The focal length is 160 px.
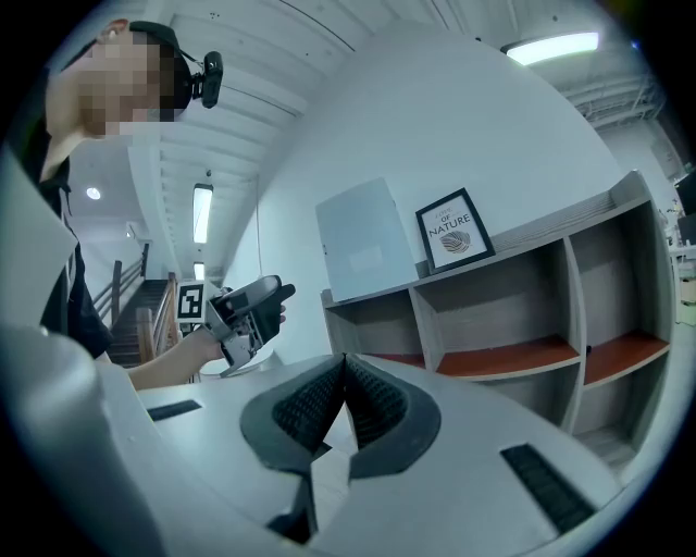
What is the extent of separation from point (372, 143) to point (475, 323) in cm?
72.2

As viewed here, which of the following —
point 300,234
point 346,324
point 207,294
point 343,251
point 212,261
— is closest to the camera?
point 207,294

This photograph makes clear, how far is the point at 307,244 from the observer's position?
0.85 m

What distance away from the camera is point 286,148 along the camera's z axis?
1.08 m

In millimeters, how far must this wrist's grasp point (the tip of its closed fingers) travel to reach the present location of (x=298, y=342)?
958

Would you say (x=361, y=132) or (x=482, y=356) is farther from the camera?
(x=361, y=132)

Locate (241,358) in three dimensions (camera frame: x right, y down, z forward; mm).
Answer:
(-163, 128, 210)

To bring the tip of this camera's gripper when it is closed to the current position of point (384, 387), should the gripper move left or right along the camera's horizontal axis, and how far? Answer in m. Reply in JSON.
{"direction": "right", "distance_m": 0.025}

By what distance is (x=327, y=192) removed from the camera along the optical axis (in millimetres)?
734

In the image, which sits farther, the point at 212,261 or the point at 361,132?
the point at 212,261

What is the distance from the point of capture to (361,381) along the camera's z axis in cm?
9.0

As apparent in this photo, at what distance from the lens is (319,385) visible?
0.251ft

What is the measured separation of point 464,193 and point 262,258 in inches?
56.74

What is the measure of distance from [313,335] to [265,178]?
1489 millimetres

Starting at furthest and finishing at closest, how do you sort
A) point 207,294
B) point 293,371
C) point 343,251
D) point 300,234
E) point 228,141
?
1. point 228,141
2. point 300,234
3. point 343,251
4. point 207,294
5. point 293,371

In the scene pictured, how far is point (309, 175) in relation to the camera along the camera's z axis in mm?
846

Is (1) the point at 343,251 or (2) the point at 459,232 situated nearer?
(2) the point at 459,232

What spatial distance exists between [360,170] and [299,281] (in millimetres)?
644

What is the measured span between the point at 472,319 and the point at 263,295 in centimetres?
46.6

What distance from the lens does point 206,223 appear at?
154.9cm

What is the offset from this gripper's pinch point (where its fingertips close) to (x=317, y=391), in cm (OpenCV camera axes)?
(-1.0, 0.8, -3.2)

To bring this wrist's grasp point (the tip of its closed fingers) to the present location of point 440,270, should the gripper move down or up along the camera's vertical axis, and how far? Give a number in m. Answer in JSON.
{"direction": "up", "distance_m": 0.064}

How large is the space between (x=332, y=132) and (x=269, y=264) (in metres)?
1.01

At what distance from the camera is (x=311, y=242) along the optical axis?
32.56 inches

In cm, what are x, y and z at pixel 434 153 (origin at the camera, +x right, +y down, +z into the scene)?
(26.1, -36.9, 40.1)

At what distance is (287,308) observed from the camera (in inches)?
40.43

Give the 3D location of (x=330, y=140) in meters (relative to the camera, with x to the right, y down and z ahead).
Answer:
(-0.098, -0.710, 0.725)
